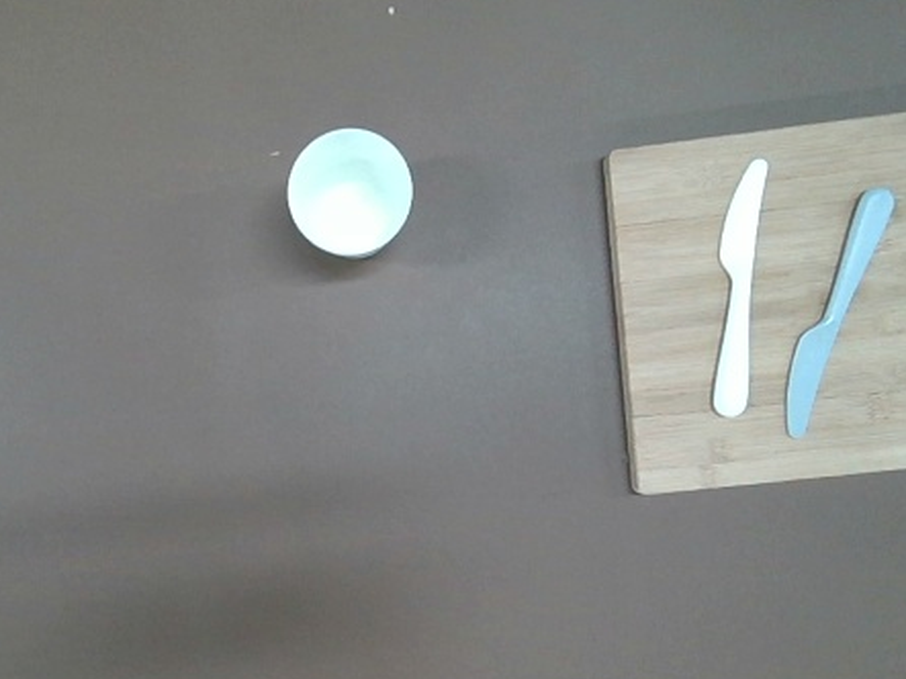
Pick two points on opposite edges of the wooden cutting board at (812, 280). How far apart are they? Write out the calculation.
Actual size: about 23.9 cm
Opposite edges: (797, 127), (831, 475)
Apparent size = sqrt((831 - 797)^2 + (475 - 127)^2) = 350 px
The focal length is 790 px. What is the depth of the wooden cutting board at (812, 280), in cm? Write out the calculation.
Distance = focal length * actual size / apparent size = 790 * 23.9 / 350 = 53.9 cm
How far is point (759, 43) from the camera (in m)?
0.535
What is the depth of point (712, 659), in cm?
56.8
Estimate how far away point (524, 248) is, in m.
0.555
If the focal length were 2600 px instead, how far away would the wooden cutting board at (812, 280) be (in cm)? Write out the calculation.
Distance = focal length * actual size / apparent size = 2600 * 23.9 / 350 = 177.5 cm
